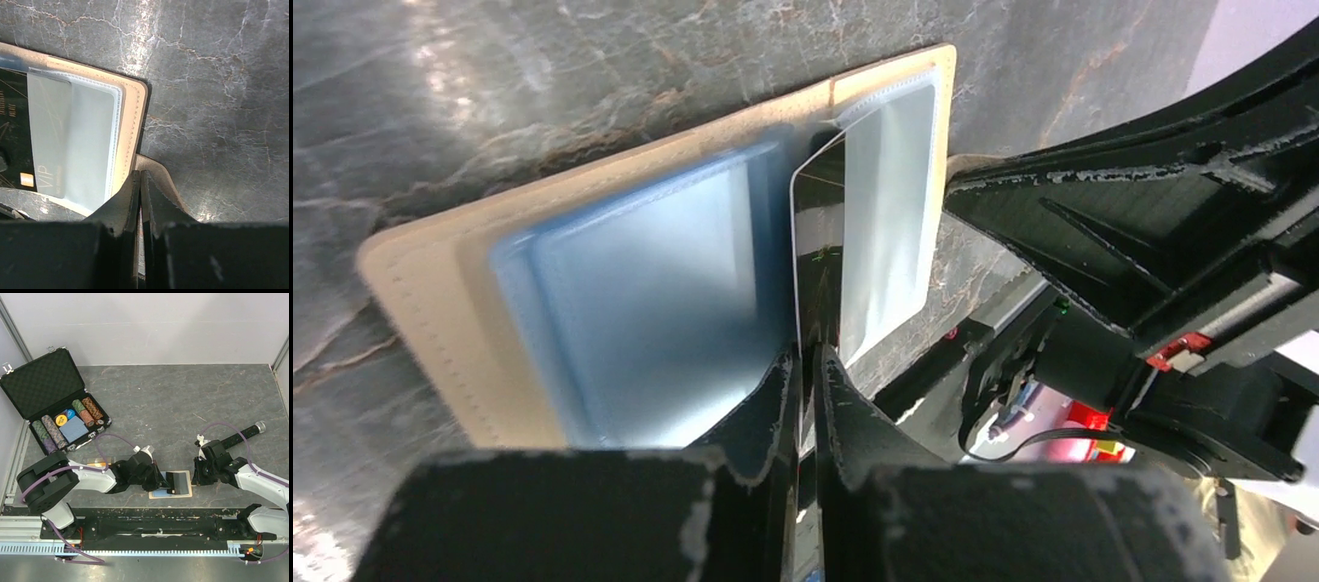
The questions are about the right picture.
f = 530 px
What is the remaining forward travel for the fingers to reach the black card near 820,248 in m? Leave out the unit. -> 0.022
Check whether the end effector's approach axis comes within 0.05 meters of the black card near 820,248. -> yes
